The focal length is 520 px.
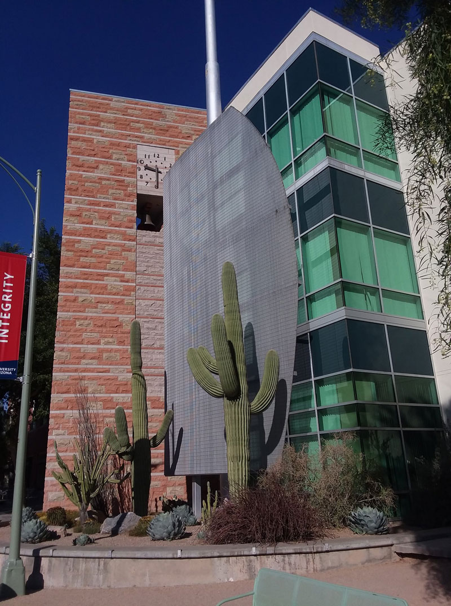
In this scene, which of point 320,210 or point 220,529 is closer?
point 220,529

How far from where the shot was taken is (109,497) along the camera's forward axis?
632 inches

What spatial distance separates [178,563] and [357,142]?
11.9 metres

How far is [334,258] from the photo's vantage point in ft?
43.4

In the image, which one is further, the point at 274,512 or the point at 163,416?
the point at 163,416

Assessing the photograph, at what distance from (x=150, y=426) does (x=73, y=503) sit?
11.7ft

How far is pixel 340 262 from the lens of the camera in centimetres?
1301

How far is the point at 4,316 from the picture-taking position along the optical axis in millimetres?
9477

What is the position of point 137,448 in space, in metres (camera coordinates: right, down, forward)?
(-2.29, 3.81, 13.55)

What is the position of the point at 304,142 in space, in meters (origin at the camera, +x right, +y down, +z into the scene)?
(2.31, -4.70, 15.20)

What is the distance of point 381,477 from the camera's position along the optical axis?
446 inches

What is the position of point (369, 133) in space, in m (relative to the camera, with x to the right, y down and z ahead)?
(4.28, -5.04, 15.41)

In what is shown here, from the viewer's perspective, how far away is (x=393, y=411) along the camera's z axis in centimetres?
1241

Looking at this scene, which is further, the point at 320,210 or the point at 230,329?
the point at 320,210

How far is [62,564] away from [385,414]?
7.61 meters

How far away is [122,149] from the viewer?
20406mm

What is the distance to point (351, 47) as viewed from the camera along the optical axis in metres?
16.3

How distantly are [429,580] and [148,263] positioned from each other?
1429cm

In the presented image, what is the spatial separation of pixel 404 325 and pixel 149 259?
9779 millimetres

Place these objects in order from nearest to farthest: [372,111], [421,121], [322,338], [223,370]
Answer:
1. [421,121]
2. [223,370]
3. [322,338]
4. [372,111]

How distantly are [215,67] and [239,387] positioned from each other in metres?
15.3

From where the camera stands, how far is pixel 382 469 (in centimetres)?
1152

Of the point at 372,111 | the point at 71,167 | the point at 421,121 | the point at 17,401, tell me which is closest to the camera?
the point at 421,121
